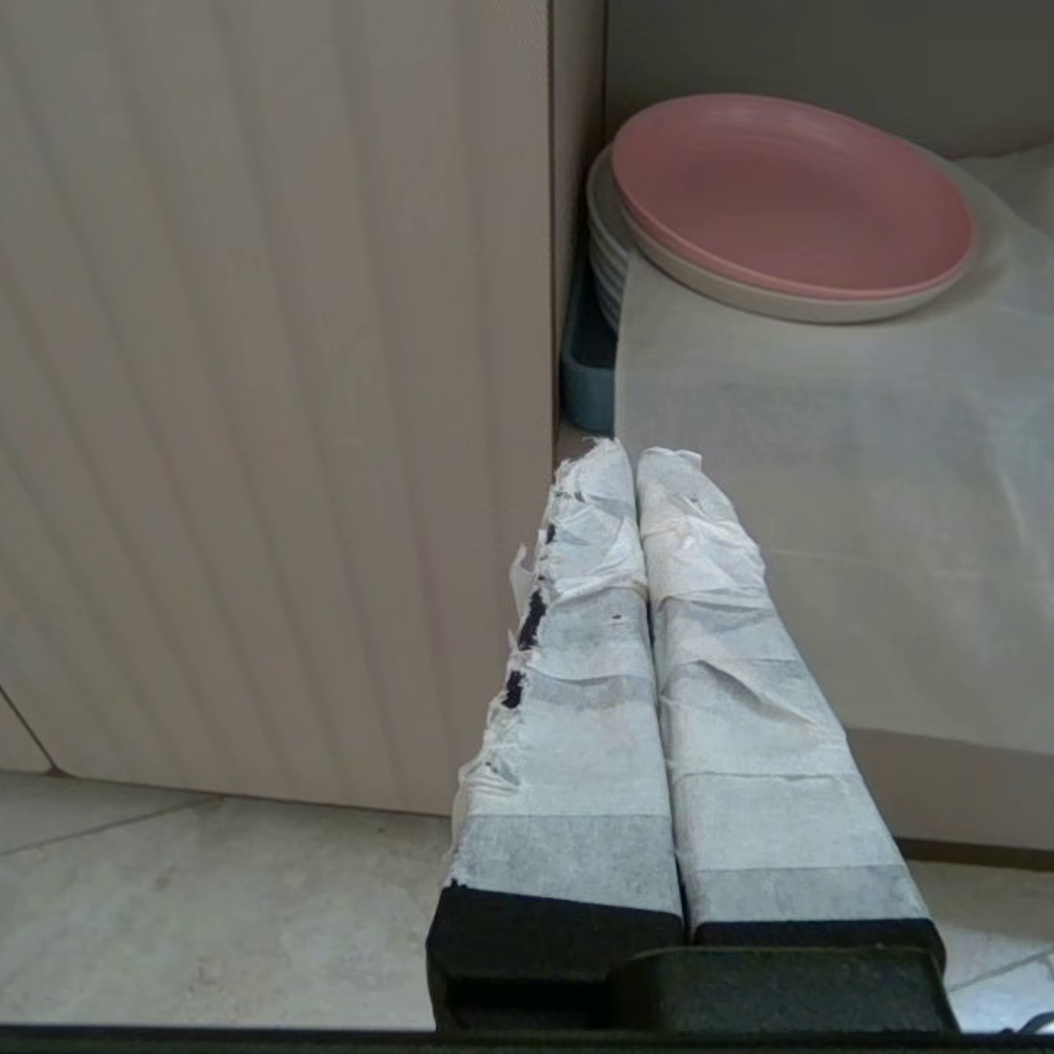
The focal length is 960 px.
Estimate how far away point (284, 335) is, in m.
0.435
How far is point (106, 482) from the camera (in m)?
0.516
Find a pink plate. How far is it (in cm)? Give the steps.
Position in the image: (789, 195)
Opposite edges: (612, 160), (972, 235)
Size in the image = sqrt((972 - 612)^2 + (235 - 160)^2) = 368 px
Physical size: about 19.5 cm
Depth = focal length * physical size / size in the image = 960 * 19.5 / 368 = 50.9 cm
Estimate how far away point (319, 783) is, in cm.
73.4
